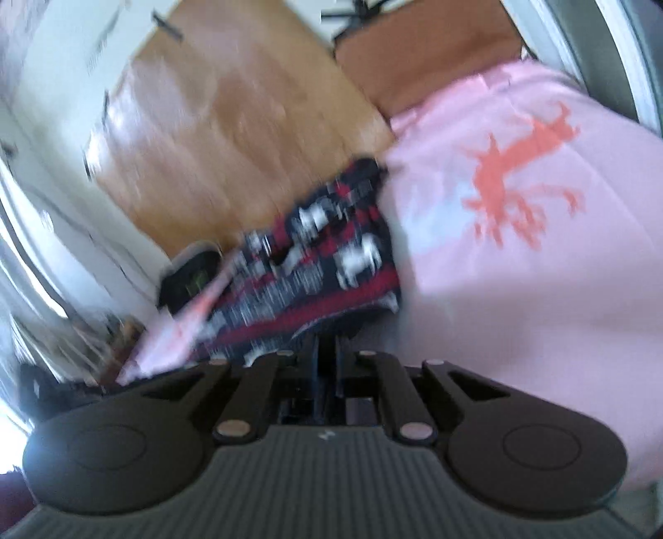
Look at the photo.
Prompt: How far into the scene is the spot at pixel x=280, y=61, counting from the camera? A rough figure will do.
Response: 0.43 m.

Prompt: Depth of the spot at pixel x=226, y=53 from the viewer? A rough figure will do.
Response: 0.44 m.

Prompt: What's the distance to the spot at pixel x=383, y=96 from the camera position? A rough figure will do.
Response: 0.43 m.

